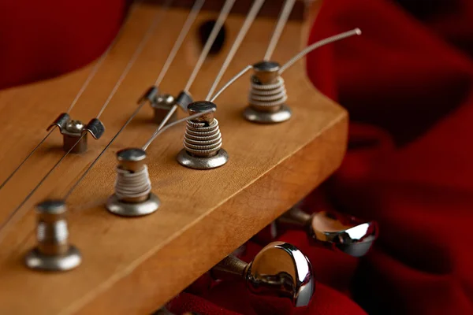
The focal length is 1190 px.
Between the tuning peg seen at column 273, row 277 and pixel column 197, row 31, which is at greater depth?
Pixel column 197, row 31.

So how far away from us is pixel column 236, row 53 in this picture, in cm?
34.6 cm.

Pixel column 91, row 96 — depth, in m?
0.312 m.

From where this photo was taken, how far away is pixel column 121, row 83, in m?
0.323 m.

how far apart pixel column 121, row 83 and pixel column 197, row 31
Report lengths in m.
0.048 m.

